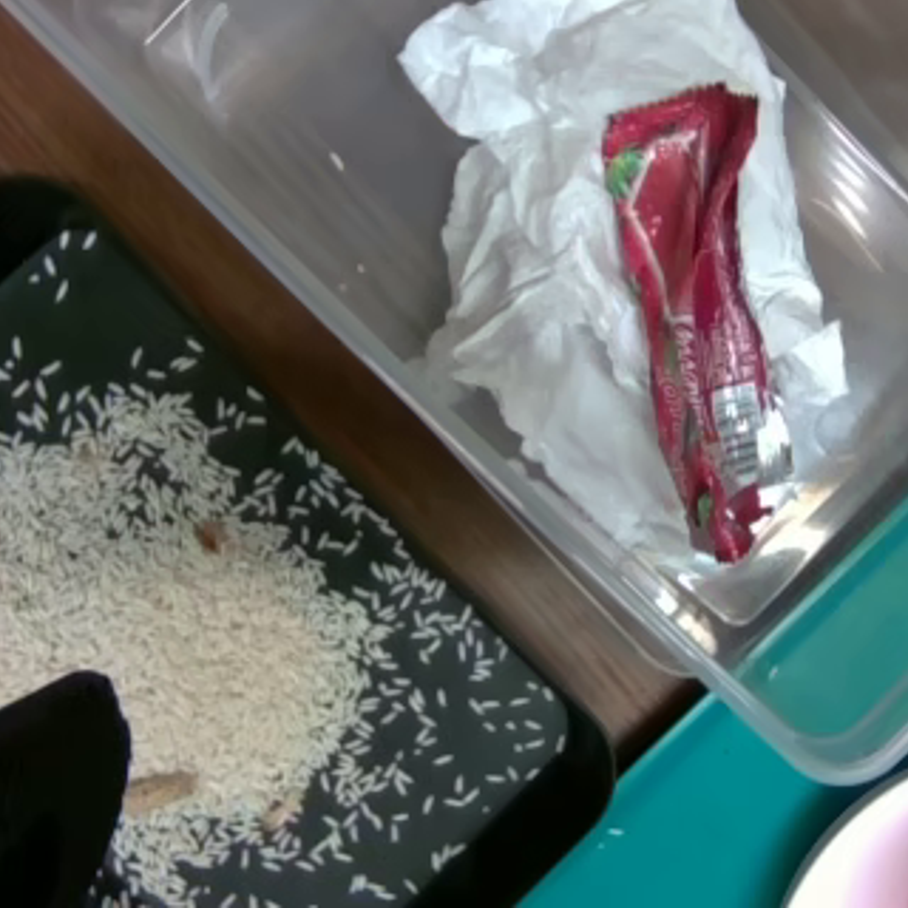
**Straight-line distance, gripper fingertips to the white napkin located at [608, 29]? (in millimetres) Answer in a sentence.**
Distance from the claw tips to the white napkin is estimated at 245 millimeters.

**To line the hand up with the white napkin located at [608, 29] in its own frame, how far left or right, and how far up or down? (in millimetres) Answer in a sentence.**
Aligning the claw with the white napkin located at [608, 29] in the end effector's frame takes 12 millimeters to the right and 50 millimeters up.

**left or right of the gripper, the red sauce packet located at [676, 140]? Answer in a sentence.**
Relative to my fingers, the red sauce packet is on my right.

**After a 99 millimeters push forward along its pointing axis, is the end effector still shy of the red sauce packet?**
Yes.

